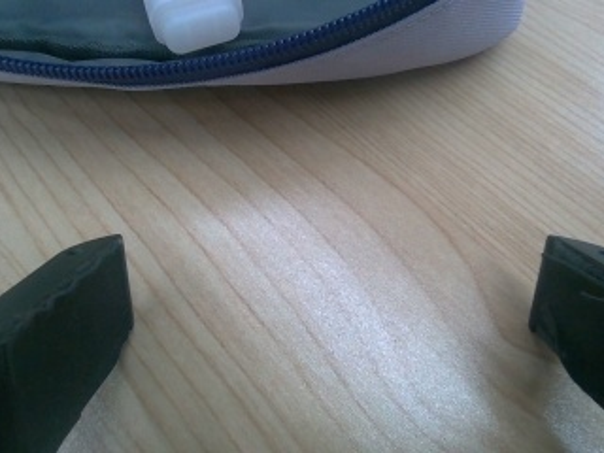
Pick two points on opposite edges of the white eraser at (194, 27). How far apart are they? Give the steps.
Physical size: about 2.4 cm
Opposite edges: (151, 27), (240, 27)
Size in the image = 240 - 151 = 89 px
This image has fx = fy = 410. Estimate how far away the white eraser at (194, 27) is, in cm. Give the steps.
Depth = focal length * physical size / size in the image = 410 * 2.4 / 89 = 11.1 cm
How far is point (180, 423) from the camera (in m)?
0.09
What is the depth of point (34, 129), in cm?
12.2
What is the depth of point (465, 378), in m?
0.09
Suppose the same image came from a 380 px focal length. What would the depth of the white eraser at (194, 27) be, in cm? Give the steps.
Depth = focal length * physical size / size in the image = 380 * 2.4 / 89 = 10.2 cm
